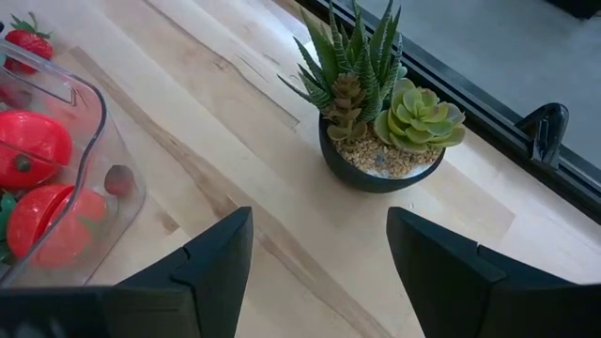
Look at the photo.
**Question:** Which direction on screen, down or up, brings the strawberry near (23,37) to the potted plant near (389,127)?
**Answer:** Down

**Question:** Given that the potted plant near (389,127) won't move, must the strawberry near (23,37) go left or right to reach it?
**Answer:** Right

